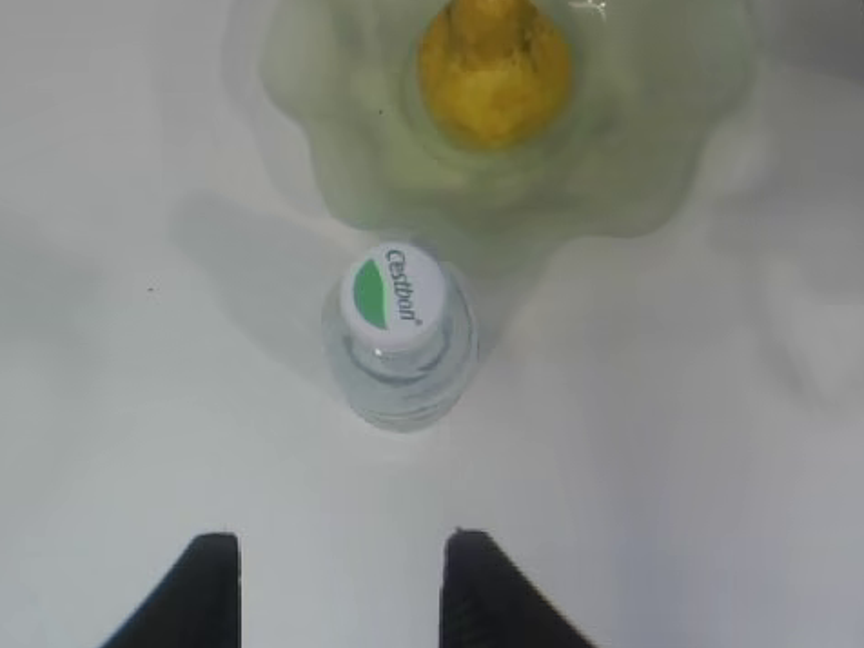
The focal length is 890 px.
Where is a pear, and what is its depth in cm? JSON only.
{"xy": [492, 55], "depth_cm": 39.1}
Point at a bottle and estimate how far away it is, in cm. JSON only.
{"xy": [400, 329], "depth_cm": 26.2}
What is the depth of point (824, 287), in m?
0.425
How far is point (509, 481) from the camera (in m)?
0.423
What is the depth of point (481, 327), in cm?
43.7
